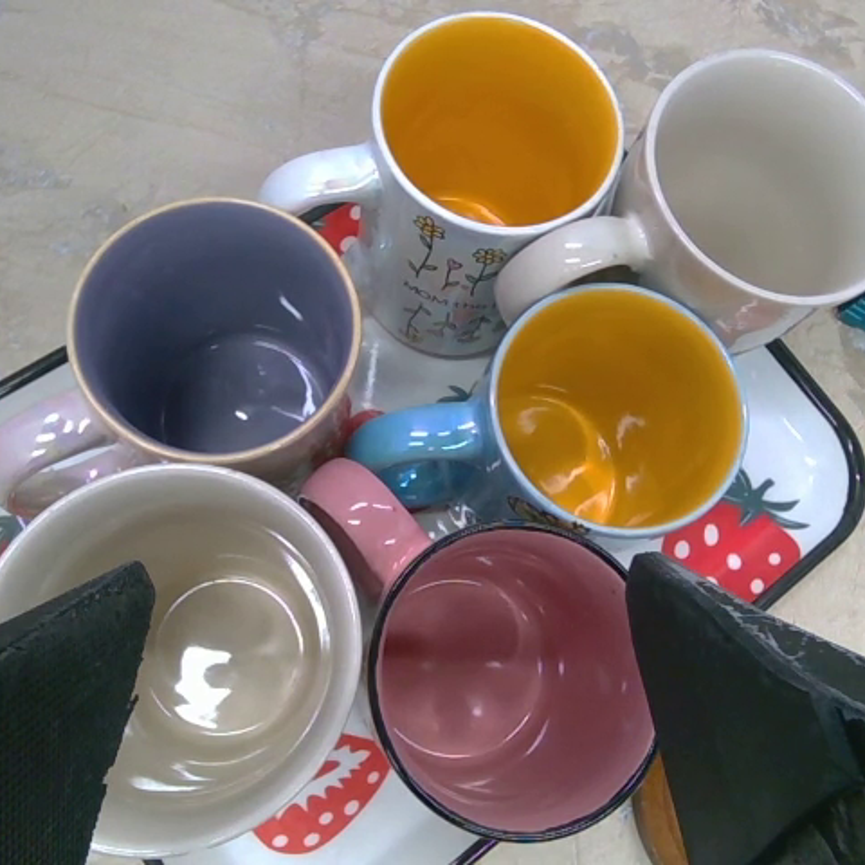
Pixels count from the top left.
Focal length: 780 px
1. Which direction, left or right, should a viewer glance to move from the pink cup at column 510, row 719 over to the purple-lined cup at column 213, row 314 in this picture?
Left.
2. Tap the purple-lined cup at column 213, row 314 on its side farthest from the pink cup at column 510, row 719. Does it scoot right or left as the camera sees it?
Right.
3. If this photo were flipped left to right, which half would the part of the strawberry tray at column 786, row 514 appear in, left or right?
Left.
